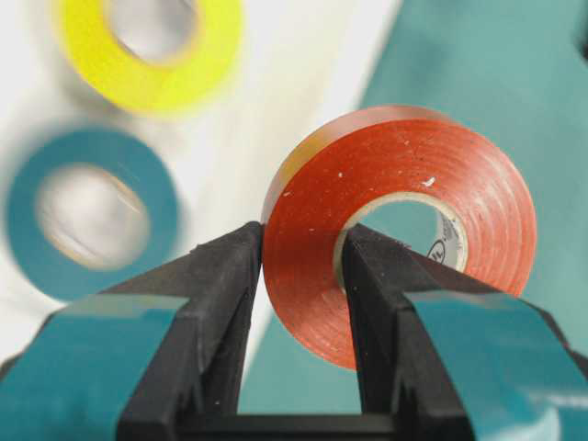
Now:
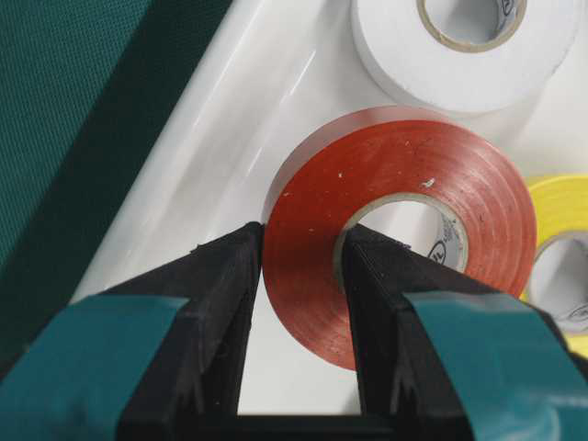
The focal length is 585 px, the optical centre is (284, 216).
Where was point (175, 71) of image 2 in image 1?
out of view
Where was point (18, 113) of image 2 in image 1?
out of view
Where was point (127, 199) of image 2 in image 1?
out of view
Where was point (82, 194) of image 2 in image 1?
out of view
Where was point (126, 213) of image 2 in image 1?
out of view
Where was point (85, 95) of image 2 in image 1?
out of view
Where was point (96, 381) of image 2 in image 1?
on the gripper
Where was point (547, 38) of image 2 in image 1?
out of view
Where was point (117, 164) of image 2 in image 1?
out of view
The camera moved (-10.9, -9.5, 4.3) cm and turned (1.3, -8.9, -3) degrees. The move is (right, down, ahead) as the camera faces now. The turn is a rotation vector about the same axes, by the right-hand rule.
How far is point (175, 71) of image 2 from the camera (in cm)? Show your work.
Match in image 1: out of view, so can't triangulate
Depth ≈ 21.1 cm
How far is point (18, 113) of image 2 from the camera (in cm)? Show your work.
Match in image 1: out of view, so can't triangulate
Depth ≈ 20.9 cm
